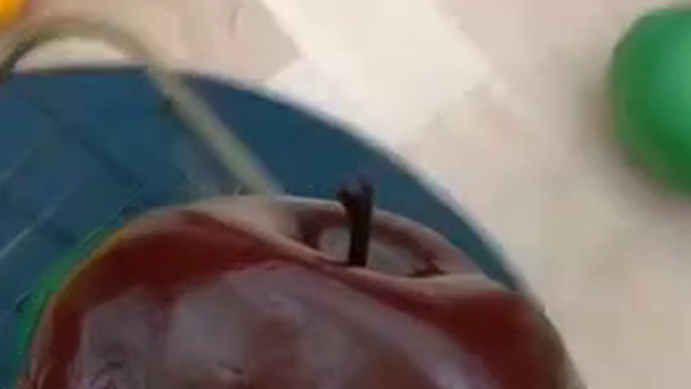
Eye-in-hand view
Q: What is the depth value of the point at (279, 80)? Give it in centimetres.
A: 31.9
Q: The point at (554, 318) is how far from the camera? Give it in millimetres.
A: 302
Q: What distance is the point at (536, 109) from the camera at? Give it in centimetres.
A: 31.5
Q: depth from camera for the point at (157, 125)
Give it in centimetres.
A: 31.2
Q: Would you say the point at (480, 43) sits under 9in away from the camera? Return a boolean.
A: False
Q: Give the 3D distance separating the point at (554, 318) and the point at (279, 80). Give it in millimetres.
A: 128
